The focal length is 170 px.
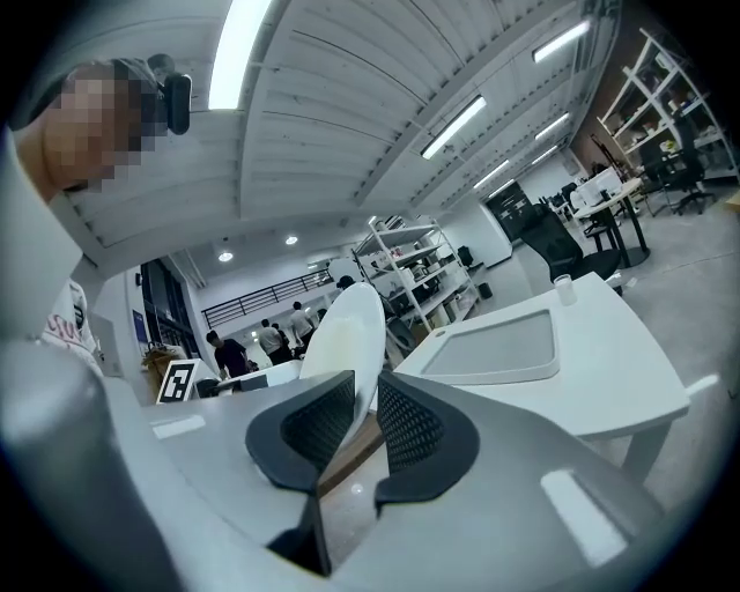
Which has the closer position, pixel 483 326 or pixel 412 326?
pixel 483 326

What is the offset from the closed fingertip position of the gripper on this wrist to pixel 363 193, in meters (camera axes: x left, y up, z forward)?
(0.102, 1.666, 2.594)

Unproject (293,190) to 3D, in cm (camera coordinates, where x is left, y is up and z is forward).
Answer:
(102.5, 132.7, 202.5)

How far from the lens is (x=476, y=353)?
44.7cm

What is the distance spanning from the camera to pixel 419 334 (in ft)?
7.28

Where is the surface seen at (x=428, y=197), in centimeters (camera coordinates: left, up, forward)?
(-141.2, 224.9, 381.7)

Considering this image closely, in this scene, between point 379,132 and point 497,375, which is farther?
point 379,132

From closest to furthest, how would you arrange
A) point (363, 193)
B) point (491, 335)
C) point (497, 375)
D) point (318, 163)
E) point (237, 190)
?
point (497, 375)
point (491, 335)
point (237, 190)
point (318, 163)
point (363, 193)

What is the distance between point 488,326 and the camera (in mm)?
519

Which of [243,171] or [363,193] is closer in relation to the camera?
[243,171]

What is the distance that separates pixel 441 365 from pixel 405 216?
3.91m

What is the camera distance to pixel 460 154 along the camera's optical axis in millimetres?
2827

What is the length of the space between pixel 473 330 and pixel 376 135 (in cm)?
242.3

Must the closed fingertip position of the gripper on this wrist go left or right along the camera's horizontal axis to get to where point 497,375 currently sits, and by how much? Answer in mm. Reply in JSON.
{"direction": "right", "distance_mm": 293}

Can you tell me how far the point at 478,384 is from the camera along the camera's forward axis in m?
0.34

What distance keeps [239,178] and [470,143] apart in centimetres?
394.1

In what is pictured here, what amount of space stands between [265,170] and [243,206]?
0.46m

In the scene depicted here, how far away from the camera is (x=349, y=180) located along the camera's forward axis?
242.0 cm

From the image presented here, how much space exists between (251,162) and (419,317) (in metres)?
2.47

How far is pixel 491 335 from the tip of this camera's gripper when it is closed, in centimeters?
54.2

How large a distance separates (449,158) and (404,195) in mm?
1268

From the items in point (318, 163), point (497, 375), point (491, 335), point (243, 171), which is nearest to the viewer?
point (497, 375)

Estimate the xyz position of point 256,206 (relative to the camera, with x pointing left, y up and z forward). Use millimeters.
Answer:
(1454, 1064, 1864)

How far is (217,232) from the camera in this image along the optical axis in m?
1.62

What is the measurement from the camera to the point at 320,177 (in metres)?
2.07

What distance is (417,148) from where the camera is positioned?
7.524ft

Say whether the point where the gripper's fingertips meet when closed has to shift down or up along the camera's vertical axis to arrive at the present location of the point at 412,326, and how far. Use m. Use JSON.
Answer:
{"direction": "down", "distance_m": 0.441}
